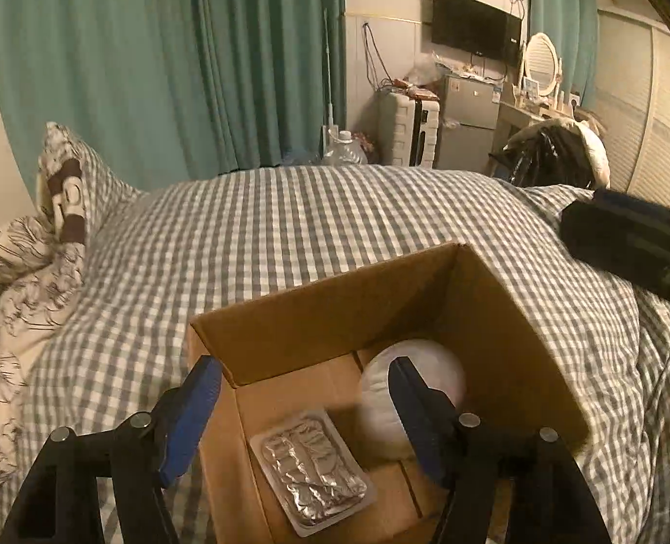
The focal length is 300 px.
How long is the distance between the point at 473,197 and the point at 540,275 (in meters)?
0.176

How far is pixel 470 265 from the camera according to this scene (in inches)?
8.92

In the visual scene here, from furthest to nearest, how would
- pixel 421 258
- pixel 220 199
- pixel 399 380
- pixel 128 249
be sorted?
pixel 220 199 → pixel 128 249 → pixel 421 258 → pixel 399 380

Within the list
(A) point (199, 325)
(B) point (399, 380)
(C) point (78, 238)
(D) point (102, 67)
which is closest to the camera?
(B) point (399, 380)

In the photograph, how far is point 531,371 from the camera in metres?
0.171

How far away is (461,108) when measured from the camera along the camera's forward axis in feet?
4.892

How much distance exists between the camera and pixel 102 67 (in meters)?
0.559

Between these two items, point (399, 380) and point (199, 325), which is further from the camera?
point (199, 325)

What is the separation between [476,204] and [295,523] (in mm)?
476

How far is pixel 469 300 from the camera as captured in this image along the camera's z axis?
0.234m

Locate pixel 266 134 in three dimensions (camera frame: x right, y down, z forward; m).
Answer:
(-0.459, -0.973, 1.921)

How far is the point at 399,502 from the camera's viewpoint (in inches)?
7.08

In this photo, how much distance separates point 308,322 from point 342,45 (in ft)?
6.590

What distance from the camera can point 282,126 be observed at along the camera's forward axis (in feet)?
6.293

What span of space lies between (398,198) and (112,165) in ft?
2.900

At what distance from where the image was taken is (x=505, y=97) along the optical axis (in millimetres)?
1644

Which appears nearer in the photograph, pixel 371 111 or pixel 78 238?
pixel 78 238

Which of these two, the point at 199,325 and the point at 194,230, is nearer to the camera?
the point at 199,325

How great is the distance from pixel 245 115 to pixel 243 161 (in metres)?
0.363

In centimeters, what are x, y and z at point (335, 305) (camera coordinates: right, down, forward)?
(0.0, 2.4, 21.3)

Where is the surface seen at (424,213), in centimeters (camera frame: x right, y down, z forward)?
(13.0, -8.4, 41.4)

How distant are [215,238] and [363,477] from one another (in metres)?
0.333

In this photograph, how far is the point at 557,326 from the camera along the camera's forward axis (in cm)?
28.5
